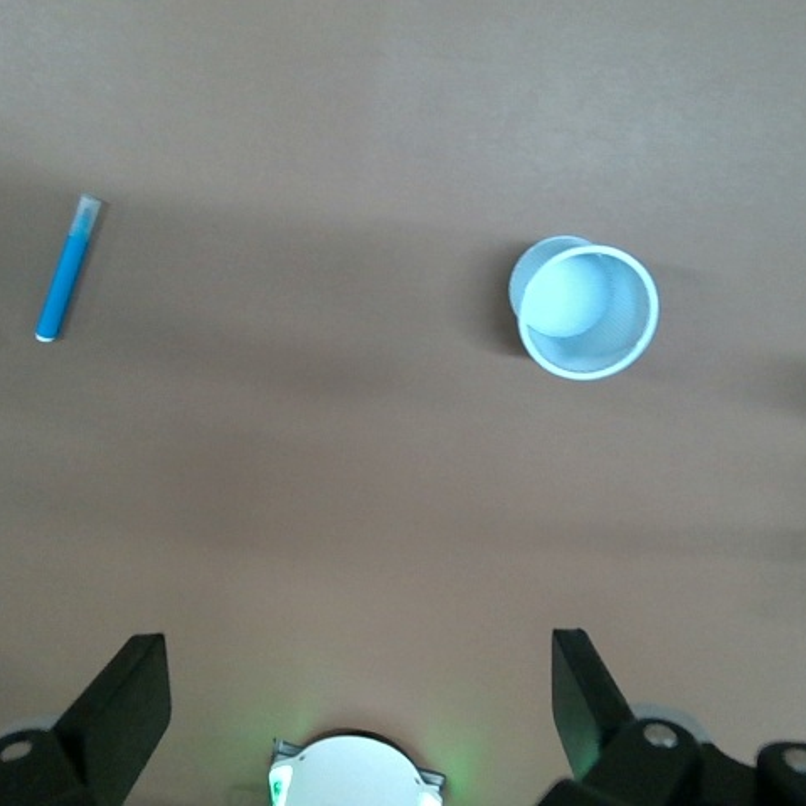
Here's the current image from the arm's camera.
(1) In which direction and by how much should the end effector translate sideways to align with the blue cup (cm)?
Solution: 15.3cm right.
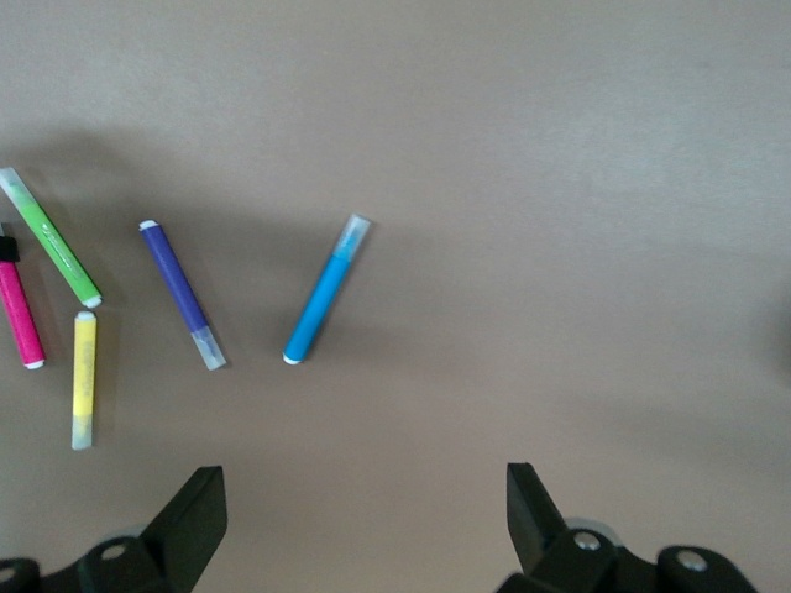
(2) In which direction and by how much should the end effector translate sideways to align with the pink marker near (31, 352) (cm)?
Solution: 31.6cm left.
